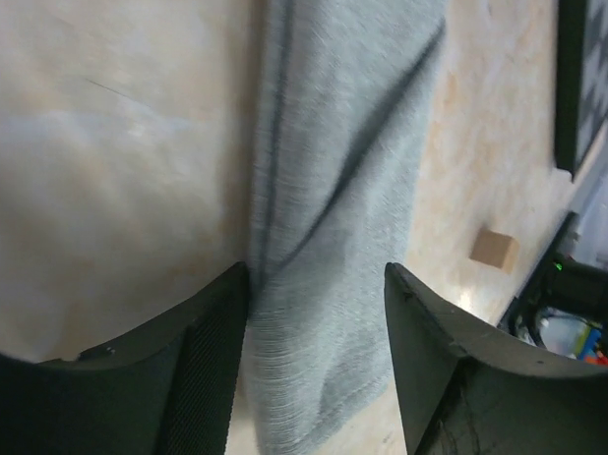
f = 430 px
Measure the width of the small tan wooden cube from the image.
30 mm

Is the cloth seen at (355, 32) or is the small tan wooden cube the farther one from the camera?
the small tan wooden cube

